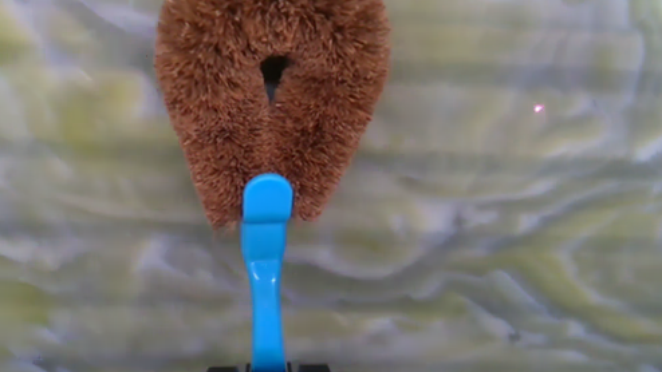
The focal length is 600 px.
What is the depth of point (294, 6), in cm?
17.8
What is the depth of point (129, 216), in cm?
26.5
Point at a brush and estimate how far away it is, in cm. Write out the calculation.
Pixel: (271, 48)
Edges: (164, 101), (377, 101)
Size in pixels = 377 - 164 = 213 px
Physical size ≈ 6.7 cm
Depth = focal length × physical size / size in pixels = 600 × 6.7 / 213 = 18.9 cm
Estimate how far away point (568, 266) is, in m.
0.292
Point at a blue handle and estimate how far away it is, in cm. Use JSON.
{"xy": [268, 193], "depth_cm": 18.6}
